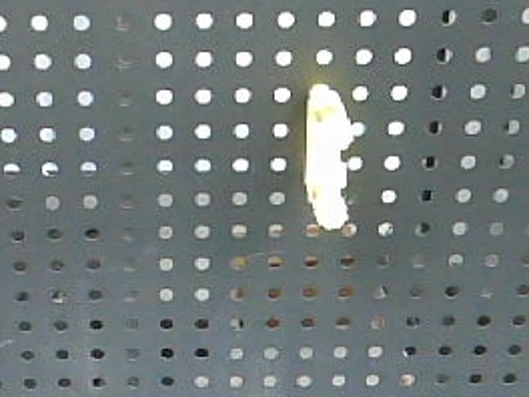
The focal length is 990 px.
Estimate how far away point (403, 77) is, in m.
0.392
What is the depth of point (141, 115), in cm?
39.8
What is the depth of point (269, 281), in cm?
43.2
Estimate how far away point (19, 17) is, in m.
0.376
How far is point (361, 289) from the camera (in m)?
0.434
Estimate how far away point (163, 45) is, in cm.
38.5
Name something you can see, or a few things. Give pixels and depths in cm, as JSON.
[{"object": "yellow terminal block", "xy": [325, 173], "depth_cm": 36.7}]
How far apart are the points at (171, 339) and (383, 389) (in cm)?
10.2
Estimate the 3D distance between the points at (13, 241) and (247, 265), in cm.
10.2
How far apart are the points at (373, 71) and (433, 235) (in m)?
0.082
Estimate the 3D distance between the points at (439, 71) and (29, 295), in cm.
19.9
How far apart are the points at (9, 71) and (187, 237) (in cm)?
10.4
